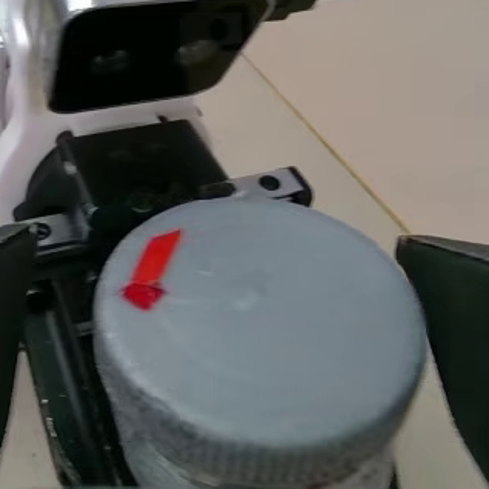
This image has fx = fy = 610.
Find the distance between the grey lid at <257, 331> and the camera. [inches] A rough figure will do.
3 in
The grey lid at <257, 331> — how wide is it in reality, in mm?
46 mm
